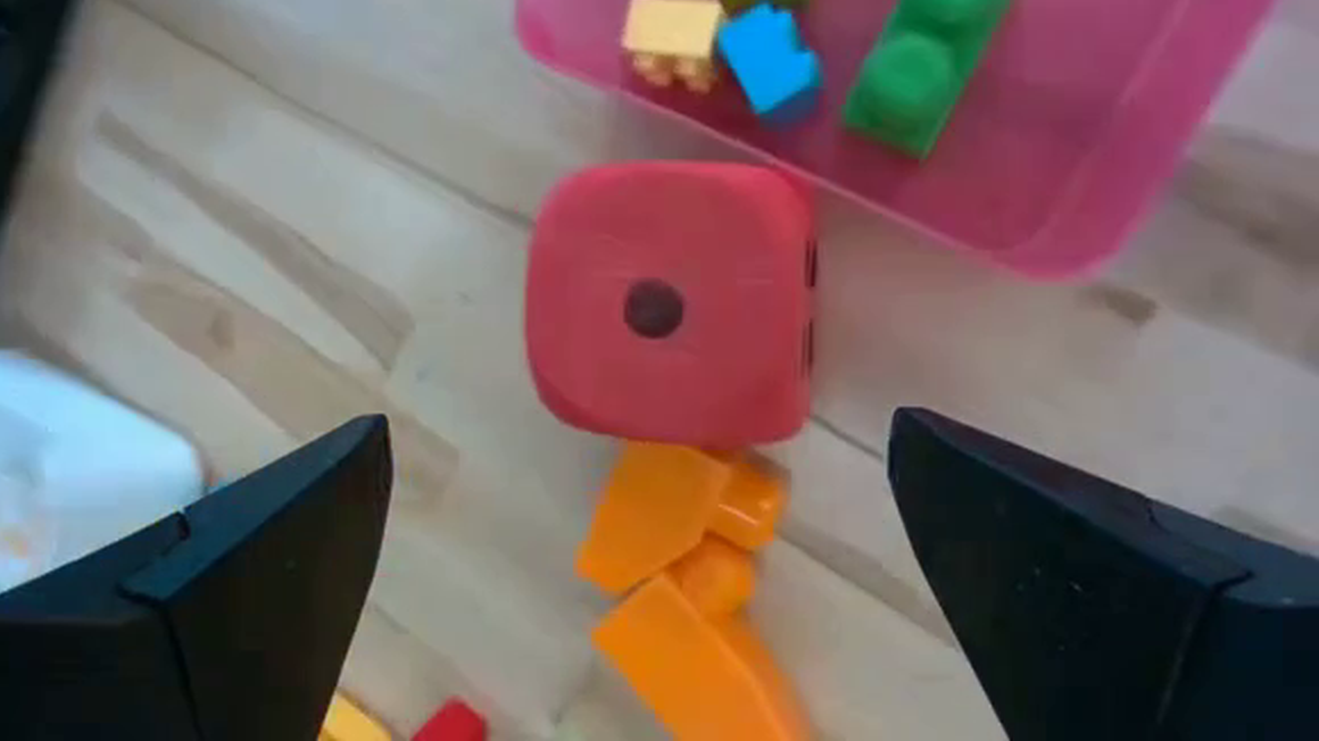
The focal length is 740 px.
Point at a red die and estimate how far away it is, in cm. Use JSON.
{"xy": [669, 298], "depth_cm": 20.7}
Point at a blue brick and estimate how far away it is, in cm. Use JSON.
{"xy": [769, 60], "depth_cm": 24.0}
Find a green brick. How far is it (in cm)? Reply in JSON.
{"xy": [951, 5], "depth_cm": 21.7}
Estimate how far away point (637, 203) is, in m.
0.211
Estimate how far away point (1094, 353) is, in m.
0.237
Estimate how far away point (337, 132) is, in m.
0.346
